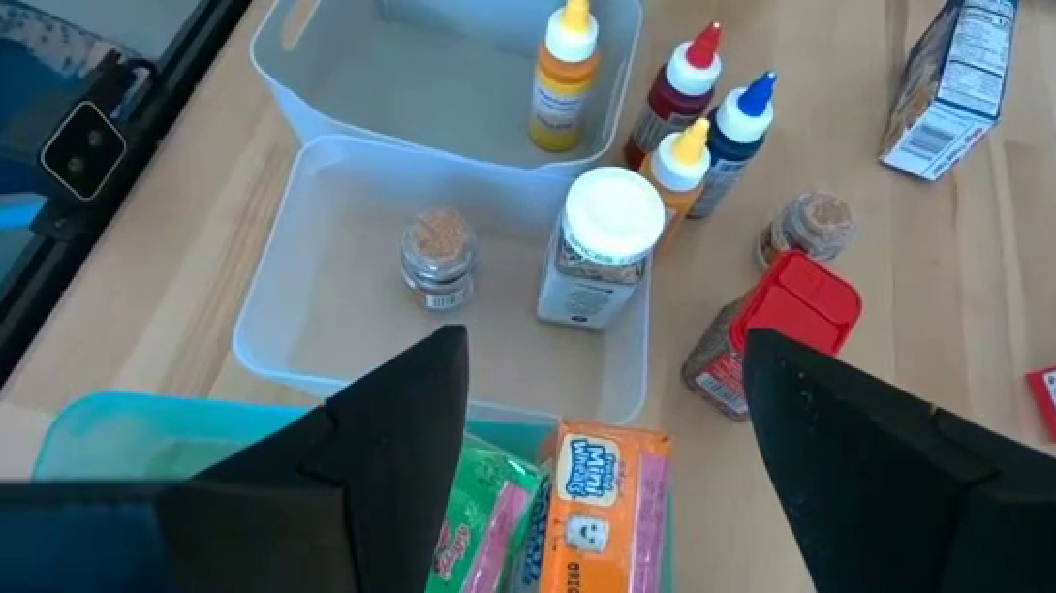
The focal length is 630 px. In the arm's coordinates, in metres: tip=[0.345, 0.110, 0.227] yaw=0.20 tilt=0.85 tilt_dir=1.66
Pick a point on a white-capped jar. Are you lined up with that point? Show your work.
White-capped jar: at (609, 229)
Going straight down, the gripper lands at: (542, 461)
Offset right in the picture ≈ 0.030 m
Offset up in the picture ≈ 0.099 m
Picture right, in the arm's axes = (cos(yaw), sin(yaw)) = (cos(0.20), sin(0.20)) = (0.980, 0.199)
Picture up, in the arm's axes = (-sin(yaw), cos(yaw)) = (-0.199, 0.980)
Move = offset right × picture right + offset up × picture up = 0.030 × (0.980, 0.199) + 0.099 × (-0.199, 0.980) = (0.010, 0.103) m
Goal = tip + move = (0.345, 0.110) + (0.010, 0.103) = (0.355, 0.213) m
Length of the move = √(0.010² + 0.103²) = 0.103 m
Lined up (within 0.02 m)? 0.103 ≥ 0.02, so no
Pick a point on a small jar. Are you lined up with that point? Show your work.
Small jar: at (436, 235)
Going straight down, the gripper lands at: (542, 461)
Offset right in the picture ≈ -0.047 m
Offset up in the picture ≈ 0.116 m
Picture right, in the arm's axes = (cos(yaw), sin(yaw)) = (cos(0.20), sin(0.20)) = (0.980, 0.199)
Picture up, in the arm's axes = (-sin(yaw), cos(yaw)) = (-0.199, 0.980)
Move = offset right × picture right + offset up × picture up = -0.047 × (0.980, 0.199) + 0.116 × (-0.199, 0.980) = (-0.069, 0.104) m
Goal = tip + move = (0.345, 0.110) + (-0.069, 0.104) = (0.276, 0.214) m
Length of the move = √((-0.069)² + 0.104²) = 0.125 m
Lined up (within 0.02 m)? 0.125 ≥ 0.02, so no
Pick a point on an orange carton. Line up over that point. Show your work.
Orange carton: at (609, 462)
Going straight down, the gripper lands at: (542, 461)
Offset right in the picture ≈ 0.022 m
Offset up in the picture ≈ 0.000 m
Picture right, in the arm's axes = (cos(yaw), sin(yaw)) = (cos(0.20), sin(0.20)) = (0.980, 0.199)
Picture up, in the arm's axes = (-sin(yaw), cos(yaw)) = (-0.199, 0.980)
Move = offset right × picture right + offset up × picture up = 0.022 × (0.980, 0.199) + 0.000 × (-0.199, 0.980) = (0.022, 0.004) m
Goal = tip + move = (0.345, 0.110) + (0.022, 0.004) = (0.367, 0.114) m
Length of the move = √(0.022² + 0.004²) = 0.022 m
Lined up to begin with (within 0.02 m)? 0.022 ≥ 0.02, so no
